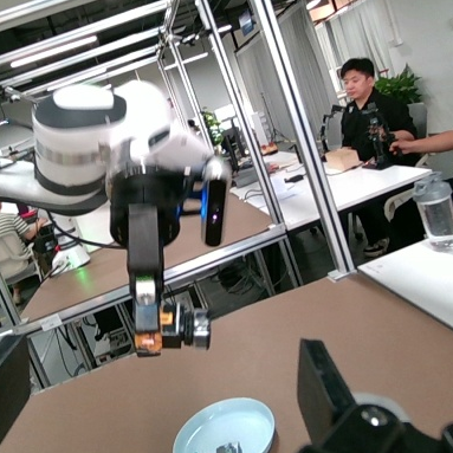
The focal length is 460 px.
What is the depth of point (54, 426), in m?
1.018
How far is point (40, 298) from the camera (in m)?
2.065
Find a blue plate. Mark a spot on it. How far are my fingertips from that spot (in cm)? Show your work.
Where the fingertips would meet: at (167, 348), depth ≈ 16.4 cm
Blue plate: at (225, 431), depth ≈ 80.0 cm
Ahead = object depth − fingertip depth = 80.0 − 16.4 = 63.6 cm
Right of the fingertips ≈ 5.9 cm
Down from the fingertips ≈ 37.9 cm
Distance = √(ahead² + right² + down²) = √(63.6² + 5.9² + 37.9²) = 74.3 cm
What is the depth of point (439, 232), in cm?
121.6
